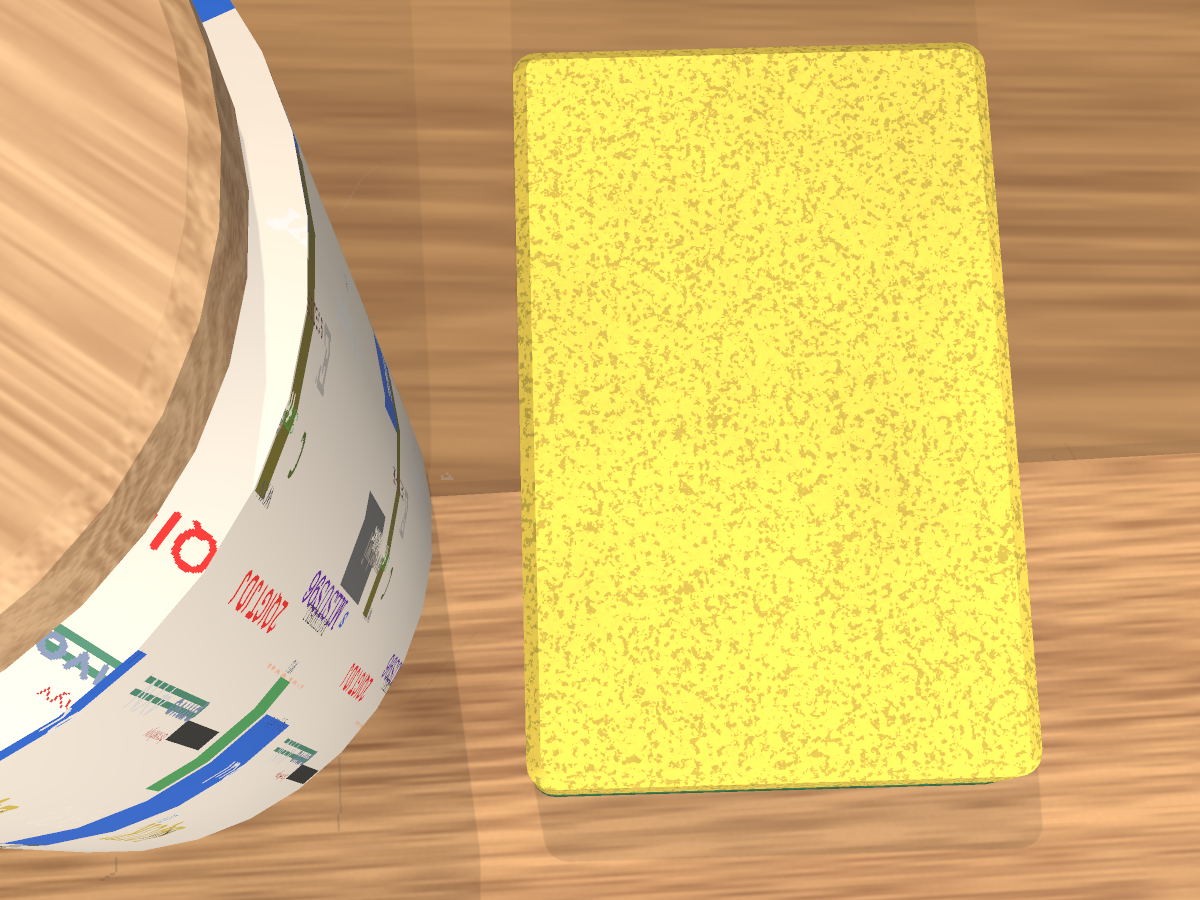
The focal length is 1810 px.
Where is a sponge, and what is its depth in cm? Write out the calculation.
Position in the image: (766, 424)
Edge pixels: (766, 47), (784, 789)
Apparent span = √((784 - 766)² + (789 - 47)²) = 742 px
Real span ≈ 10.6 cm
Depth = focal length × real span / apparent span = 1810 × 10.6 / 742 = 25.9 cm
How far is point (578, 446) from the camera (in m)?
0.249
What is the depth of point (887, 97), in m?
0.261
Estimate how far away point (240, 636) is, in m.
0.167
